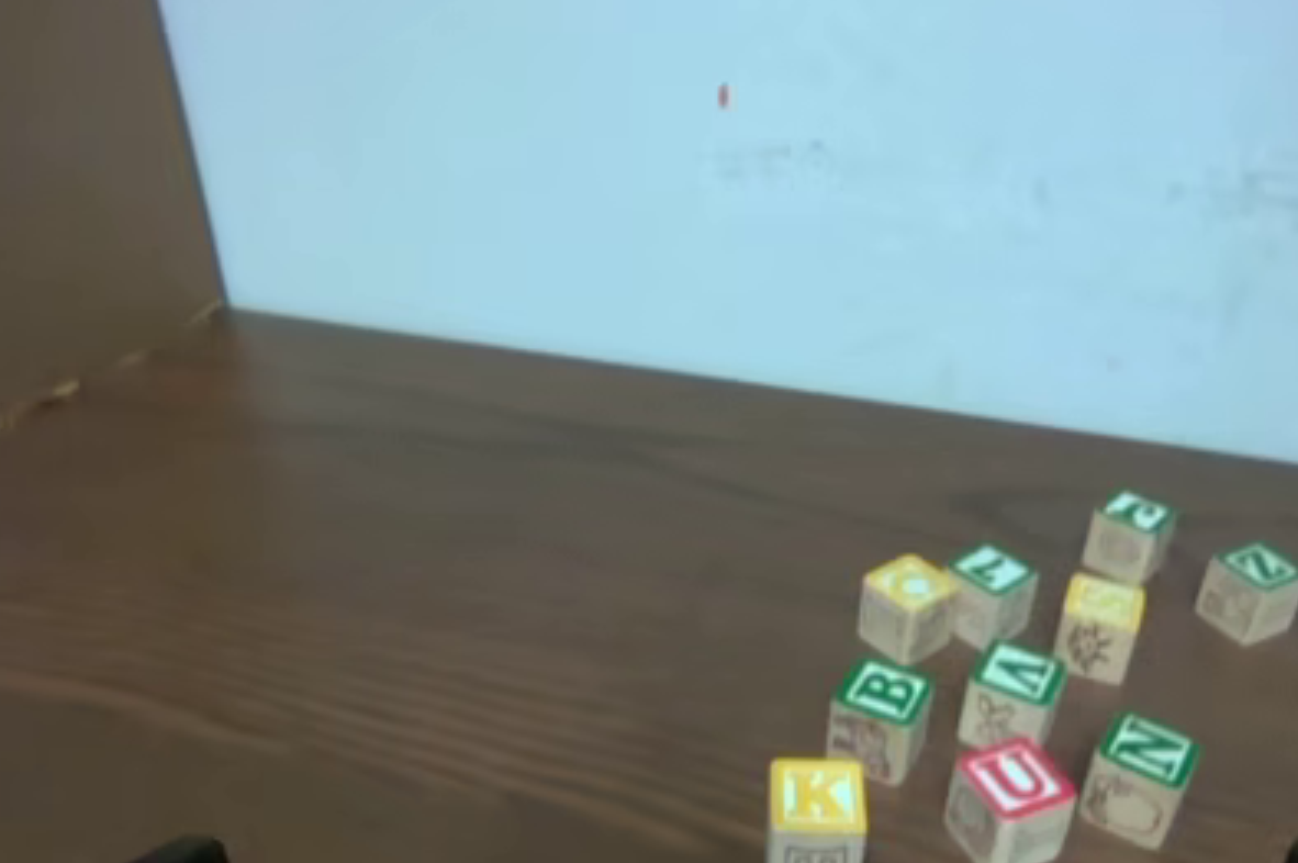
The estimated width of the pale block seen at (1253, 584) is 43 mm.
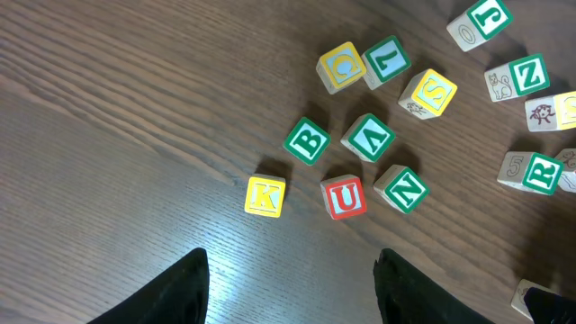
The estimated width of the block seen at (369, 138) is 33 mm.
